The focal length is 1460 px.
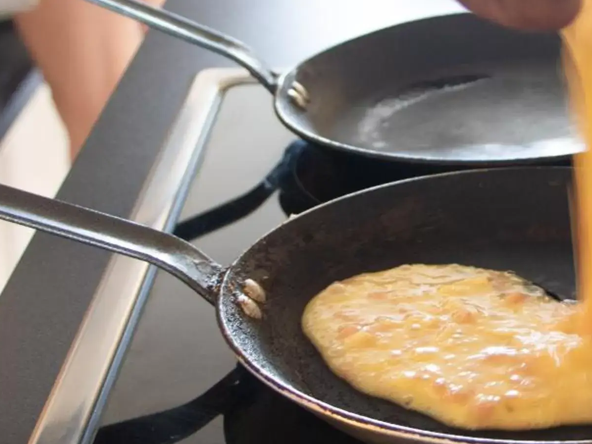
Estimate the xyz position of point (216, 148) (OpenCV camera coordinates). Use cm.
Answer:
(-6, -6, 110)

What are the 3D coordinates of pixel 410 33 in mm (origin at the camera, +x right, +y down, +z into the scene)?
(94, -155, 1201)

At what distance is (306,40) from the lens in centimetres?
129

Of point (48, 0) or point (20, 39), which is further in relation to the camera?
point (20, 39)

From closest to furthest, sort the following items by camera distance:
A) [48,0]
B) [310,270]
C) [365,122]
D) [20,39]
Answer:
1. [310,270]
2. [365,122]
3. [48,0]
4. [20,39]

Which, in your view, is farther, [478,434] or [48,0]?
[48,0]

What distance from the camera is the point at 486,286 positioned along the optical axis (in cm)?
87

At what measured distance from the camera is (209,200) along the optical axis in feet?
3.33

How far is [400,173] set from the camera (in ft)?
3.21

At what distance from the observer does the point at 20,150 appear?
2428 millimetres

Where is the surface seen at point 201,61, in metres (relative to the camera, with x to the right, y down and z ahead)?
(-0.08, -0.14, 1.25)

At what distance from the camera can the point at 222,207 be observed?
1005mm

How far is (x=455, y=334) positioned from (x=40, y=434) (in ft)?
0.77

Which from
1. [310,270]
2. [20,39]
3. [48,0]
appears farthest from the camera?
[20,39]

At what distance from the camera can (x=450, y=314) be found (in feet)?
2.74

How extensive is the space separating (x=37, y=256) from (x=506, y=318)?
0.30 meters

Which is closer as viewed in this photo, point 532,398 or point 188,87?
point 532,398

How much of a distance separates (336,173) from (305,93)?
0.09 m

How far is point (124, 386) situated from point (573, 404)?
238 millimetres

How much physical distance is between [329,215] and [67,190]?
0.22 m

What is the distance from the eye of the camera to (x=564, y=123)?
111 cm

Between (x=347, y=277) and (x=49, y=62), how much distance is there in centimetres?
124

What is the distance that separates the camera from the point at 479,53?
1208 mm
